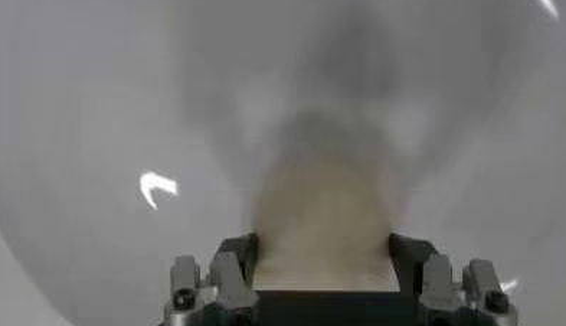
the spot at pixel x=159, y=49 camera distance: 9.6 inches
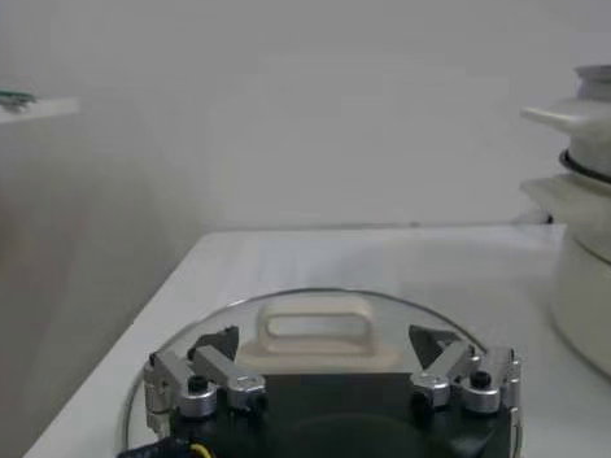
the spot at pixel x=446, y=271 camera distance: 19.8 inches
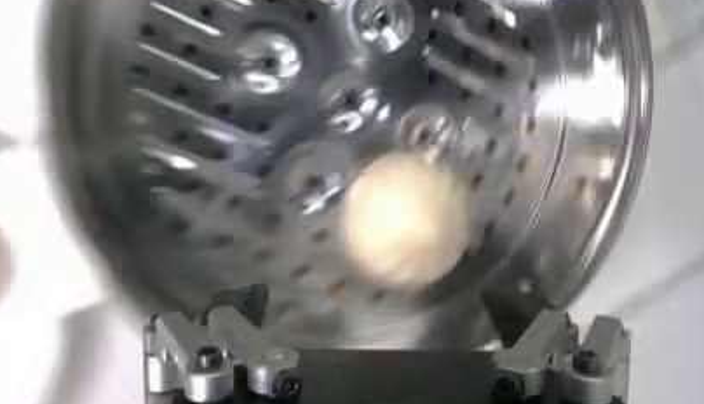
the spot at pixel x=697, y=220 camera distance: 23.0 inches
